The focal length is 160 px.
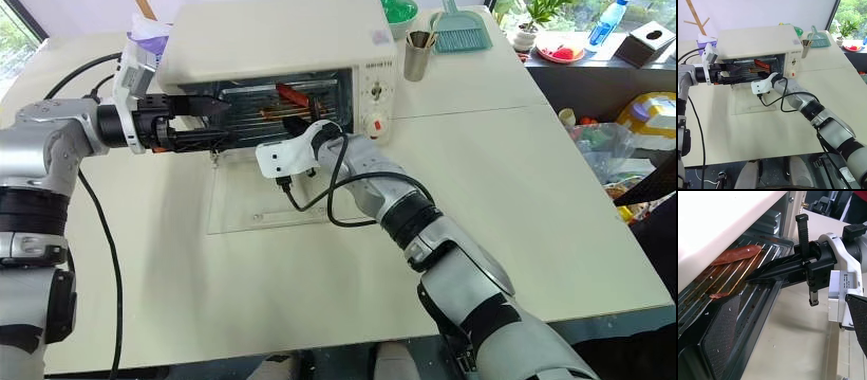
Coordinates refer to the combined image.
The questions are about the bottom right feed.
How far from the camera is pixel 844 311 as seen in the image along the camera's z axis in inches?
5.27

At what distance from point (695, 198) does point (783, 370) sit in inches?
8.15

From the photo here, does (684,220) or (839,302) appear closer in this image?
(684,220)

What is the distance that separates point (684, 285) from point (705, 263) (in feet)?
0.059

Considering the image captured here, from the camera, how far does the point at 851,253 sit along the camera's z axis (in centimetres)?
17.3

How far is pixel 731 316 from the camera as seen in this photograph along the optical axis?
86 mm

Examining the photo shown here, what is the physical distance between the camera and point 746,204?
0.118 meters

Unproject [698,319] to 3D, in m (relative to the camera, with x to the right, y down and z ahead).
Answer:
(-0.033, 0.015, 0.070)

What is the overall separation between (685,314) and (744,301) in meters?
0.063

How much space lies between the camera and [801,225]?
0.557ft

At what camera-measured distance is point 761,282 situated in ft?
0.628

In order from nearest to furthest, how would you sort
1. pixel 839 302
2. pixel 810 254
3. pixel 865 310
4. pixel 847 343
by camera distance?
pixel 865 310
pixel 839 302
pixel 810 254
pixel 847 343

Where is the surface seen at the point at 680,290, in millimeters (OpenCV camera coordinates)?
(-49, 3, 85)

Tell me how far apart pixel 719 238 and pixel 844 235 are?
144 millimetres

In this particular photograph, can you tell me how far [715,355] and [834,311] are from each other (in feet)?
0.355

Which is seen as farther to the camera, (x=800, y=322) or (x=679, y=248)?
(x=800, y=322)

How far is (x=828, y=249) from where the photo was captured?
17.0cm

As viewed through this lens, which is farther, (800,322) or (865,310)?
(800,322)

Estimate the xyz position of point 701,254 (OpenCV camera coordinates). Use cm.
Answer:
(-4.0, -1.8, 9.0)

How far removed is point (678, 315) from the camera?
16.6 cm

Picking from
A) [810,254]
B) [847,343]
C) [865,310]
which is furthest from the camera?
[847,343]

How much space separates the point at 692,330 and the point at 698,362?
0.041ft

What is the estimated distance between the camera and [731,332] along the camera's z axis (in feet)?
0.273
